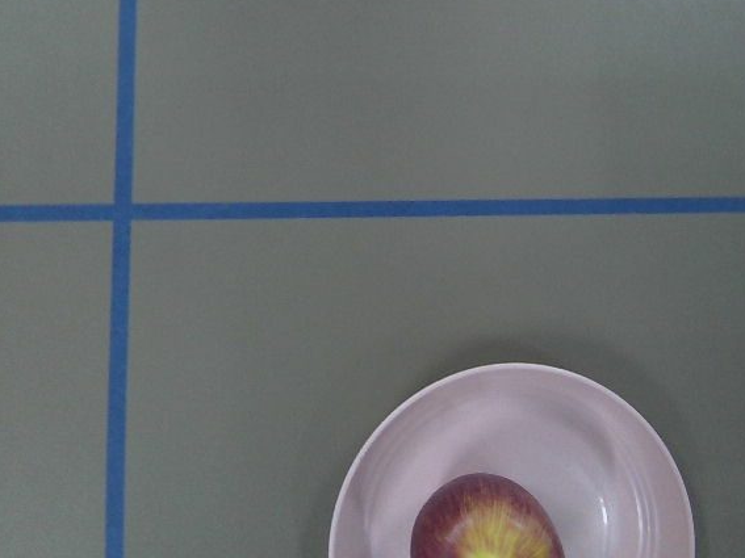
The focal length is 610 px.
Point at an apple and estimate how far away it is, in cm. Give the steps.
Position in the image: (481, 515)
Endpoints: (418, 515), (547, 515)
Apparent size = 547 - 418 = 129 px
Actual size: about 6.5 cm
Depth = focal length * actual size / apparent size = 610 * 6.5 / 129 = 30.7 cm
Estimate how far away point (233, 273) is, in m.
0.36
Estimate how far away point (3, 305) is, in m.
0.35
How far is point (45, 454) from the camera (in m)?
0.35
